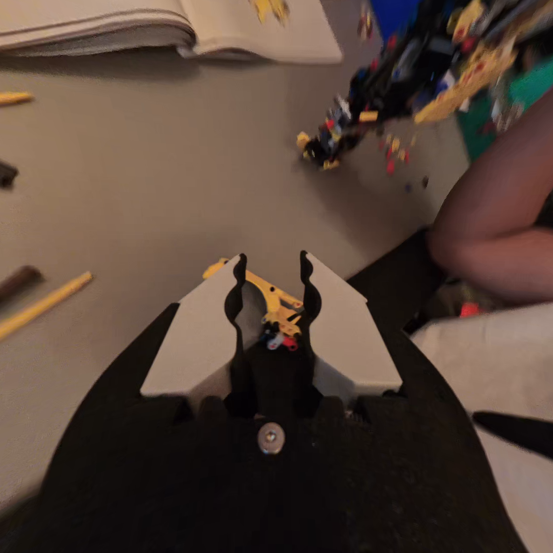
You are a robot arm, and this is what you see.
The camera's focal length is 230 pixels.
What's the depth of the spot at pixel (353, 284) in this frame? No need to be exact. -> ~29 cm.
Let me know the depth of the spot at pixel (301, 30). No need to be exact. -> ~31 cm.
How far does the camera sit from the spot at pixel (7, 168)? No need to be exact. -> ~14 cm.
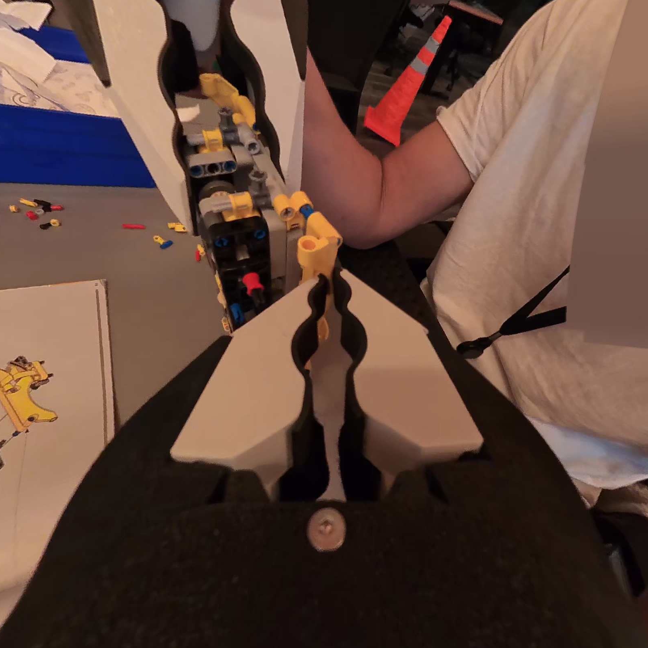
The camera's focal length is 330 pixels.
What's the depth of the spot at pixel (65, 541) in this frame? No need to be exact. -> ~6 cm.
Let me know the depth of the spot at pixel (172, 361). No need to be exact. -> ~34 cm.
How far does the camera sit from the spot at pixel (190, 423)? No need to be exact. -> ~7 cm.
